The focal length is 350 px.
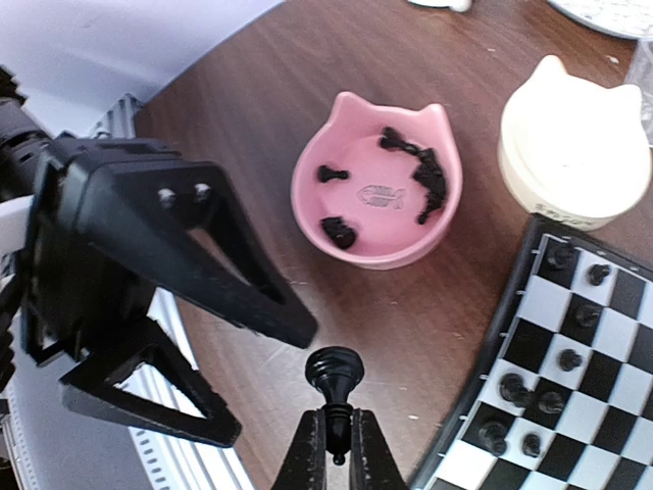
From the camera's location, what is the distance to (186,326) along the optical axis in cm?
31.3

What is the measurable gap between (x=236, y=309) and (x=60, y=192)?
6.6cm

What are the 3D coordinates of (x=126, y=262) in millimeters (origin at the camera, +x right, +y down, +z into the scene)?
(-57, 6, 84)

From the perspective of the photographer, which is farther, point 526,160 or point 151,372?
point 151,372

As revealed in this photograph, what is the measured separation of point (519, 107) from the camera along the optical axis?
0.242 metres

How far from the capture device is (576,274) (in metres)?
0.205

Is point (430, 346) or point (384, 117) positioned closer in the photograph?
point (430, 346)

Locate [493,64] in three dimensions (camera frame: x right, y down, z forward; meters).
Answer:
(0.160, -0.175, 0.286)

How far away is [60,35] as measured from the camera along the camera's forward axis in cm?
32.9

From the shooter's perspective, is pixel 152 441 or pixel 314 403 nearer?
pixel 314 403

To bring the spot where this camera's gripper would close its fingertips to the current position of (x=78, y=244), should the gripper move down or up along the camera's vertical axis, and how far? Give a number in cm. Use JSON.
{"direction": "up", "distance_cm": 5.4}

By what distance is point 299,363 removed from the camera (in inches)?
10.56

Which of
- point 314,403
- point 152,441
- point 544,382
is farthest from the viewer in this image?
point 152,441

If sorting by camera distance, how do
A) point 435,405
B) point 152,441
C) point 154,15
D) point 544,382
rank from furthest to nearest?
point 154,15
point 152,441
point 435,405
point 544,382

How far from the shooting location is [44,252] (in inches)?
3.42

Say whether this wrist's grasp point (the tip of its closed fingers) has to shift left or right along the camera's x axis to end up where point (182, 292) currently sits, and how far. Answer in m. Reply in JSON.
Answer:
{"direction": "left", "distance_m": 0.043}

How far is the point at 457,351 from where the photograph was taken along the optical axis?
0.234 meters

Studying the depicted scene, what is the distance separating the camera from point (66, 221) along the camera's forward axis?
8.0cm

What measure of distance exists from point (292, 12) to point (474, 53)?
25.3cm

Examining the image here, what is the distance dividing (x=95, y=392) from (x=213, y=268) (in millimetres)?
82

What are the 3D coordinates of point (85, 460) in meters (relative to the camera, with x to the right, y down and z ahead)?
(-0.322, 0.286, 0.309)

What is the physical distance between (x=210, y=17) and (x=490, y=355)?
20.95 inches

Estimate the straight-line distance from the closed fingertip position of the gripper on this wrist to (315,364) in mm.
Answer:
22

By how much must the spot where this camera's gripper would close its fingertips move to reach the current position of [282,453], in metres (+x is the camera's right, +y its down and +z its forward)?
(-0.043, 0.122, 0.159)

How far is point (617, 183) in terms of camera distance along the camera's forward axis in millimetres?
211

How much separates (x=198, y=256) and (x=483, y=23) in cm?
38.1

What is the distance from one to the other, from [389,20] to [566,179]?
263 mm
